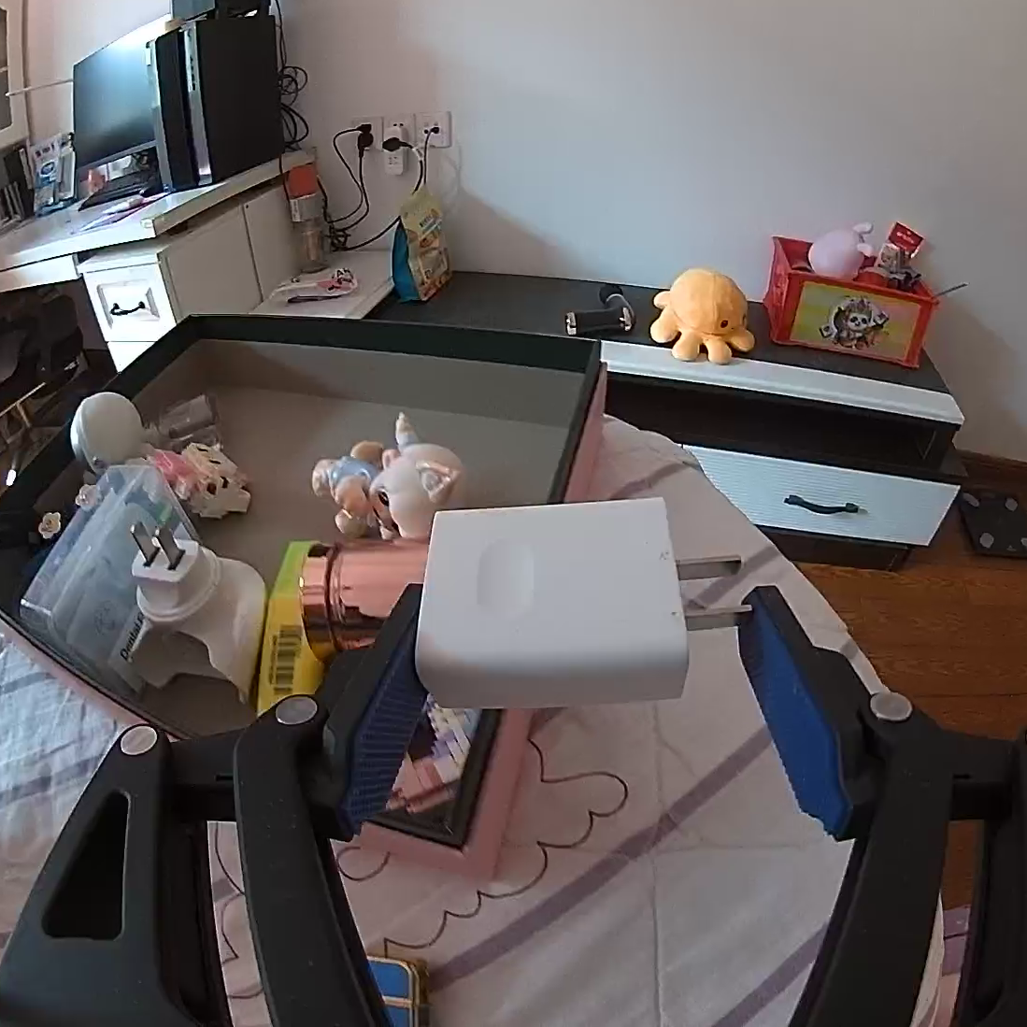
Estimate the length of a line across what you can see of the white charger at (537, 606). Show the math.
Actual size ≈ 4.9 cm
Endpoints: (418, 613), (681, 598)
Apparent size = sqrt((681 - 418)^2 + (613 - 598)^2) = 263 px
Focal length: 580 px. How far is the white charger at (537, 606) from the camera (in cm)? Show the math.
Depth = focal length * actual size / apparent size = 580 * 4.9 / 263 = 10.8 cm
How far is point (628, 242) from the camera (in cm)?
122.6
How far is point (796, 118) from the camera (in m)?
0.990
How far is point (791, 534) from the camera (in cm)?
116.2
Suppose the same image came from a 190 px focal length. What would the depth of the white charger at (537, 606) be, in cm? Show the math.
Depth = focal length * actual size / apparent size = 190 * 4.9 / 263 = 3.5 cm
